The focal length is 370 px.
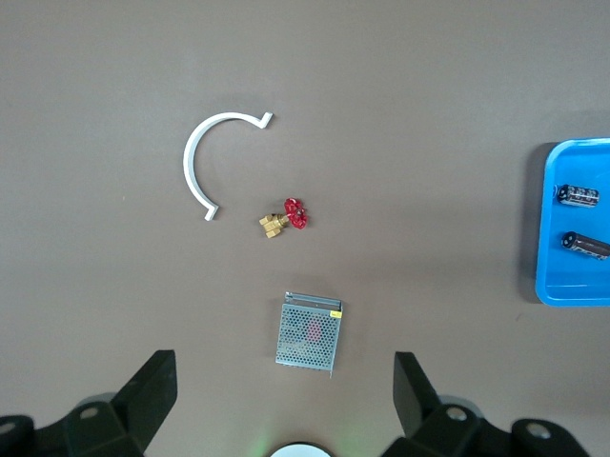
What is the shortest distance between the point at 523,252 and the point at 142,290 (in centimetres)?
65.9

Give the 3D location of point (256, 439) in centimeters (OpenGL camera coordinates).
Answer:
(-9.8, -39.8, -70.5)

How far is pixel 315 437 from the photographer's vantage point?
0.696 meters

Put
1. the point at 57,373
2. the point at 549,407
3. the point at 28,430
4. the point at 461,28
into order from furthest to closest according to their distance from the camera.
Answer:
the point at 57,373 → the point at 549,407 → the point at 461,28 → the point at 28,430

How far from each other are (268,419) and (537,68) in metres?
0.748

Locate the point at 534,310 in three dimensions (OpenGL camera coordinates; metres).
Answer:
(0.386, -0.134, -0.625)

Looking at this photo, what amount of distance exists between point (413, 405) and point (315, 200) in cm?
50.2

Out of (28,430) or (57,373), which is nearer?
(28,430)

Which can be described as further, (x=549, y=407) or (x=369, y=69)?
(x=549, y=407)

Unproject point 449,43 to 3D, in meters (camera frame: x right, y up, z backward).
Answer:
(0.213, 0.286, -0.552)

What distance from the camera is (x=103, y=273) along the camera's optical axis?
0.656m

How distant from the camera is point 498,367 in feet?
2.126

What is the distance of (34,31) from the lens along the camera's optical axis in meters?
0.583

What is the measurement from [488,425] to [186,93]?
1.995ft

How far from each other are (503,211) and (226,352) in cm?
53.7

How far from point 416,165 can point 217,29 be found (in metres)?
0.376

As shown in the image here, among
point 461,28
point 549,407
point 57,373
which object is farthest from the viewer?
point 57,373

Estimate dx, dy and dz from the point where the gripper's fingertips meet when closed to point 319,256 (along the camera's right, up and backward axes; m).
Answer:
(0.030, 0.022, -0.464)

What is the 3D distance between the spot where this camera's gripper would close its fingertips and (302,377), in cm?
54.9

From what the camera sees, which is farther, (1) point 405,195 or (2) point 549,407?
(2) point 549,407

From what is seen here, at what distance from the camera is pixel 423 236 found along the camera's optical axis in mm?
611

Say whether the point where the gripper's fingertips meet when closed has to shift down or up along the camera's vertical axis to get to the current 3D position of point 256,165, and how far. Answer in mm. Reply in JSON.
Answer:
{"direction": "up", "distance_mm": 173}

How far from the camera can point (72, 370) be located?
0.697 metres

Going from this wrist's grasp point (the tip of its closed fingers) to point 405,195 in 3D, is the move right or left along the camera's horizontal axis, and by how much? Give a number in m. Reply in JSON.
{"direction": "right", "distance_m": 0.169}

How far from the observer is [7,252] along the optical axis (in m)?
0.657

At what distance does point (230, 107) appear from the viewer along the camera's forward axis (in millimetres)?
589

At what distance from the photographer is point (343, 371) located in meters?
0.667
